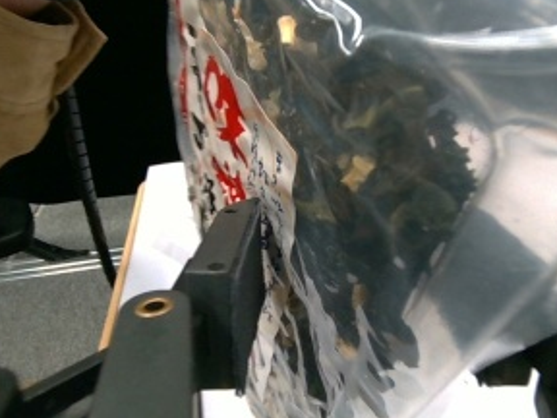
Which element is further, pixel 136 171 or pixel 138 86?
pixel 136 171

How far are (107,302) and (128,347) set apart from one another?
131.9 cm

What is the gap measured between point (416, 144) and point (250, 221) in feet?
0.155

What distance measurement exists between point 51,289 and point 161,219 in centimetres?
111.2

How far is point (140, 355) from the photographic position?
0.059 m

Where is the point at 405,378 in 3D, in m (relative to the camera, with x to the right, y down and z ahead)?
(0.023, 0.031, 0.076)

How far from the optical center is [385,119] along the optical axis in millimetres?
64

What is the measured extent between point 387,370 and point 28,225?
0.426 meters

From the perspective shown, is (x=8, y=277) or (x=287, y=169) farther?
(x=8, y=277)

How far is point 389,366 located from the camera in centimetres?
7.8

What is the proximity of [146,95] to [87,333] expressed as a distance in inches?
26.59

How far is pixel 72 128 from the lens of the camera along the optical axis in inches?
12.13

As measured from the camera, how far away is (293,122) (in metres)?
0.084

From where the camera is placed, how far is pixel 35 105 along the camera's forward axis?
277 mm

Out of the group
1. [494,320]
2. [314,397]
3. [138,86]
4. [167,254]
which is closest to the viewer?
[494,320]

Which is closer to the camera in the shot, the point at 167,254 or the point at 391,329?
the point at 391,329

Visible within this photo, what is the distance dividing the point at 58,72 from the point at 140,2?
927mm

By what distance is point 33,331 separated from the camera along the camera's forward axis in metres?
1.210

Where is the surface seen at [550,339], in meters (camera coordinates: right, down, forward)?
(0.042, 0.020, 0.061)

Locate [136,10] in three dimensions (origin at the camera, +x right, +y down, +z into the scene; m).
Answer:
(-0.356, -0.501, 1.077)

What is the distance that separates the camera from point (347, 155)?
0.235 feet

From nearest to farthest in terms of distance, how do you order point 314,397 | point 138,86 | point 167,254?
point 314,397
point 167,254
point 138,86

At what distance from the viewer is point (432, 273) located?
2.51 inches
